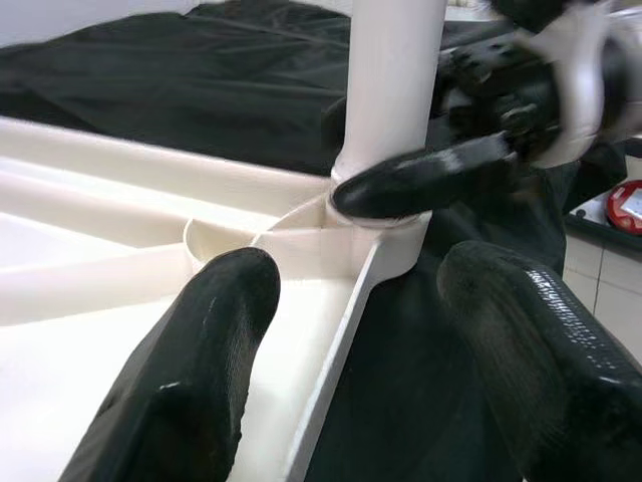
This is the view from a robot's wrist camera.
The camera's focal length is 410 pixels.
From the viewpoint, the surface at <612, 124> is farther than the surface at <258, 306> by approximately 3.2 in.
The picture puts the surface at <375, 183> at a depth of 6.3 in.
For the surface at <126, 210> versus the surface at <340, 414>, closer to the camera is the surface at <340, 414>.
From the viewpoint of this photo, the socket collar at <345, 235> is 7.6 in away.
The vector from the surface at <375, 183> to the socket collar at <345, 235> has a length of 1.6 in.
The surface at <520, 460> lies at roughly 2.6 in from the camera.
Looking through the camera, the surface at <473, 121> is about 7.0 in away.
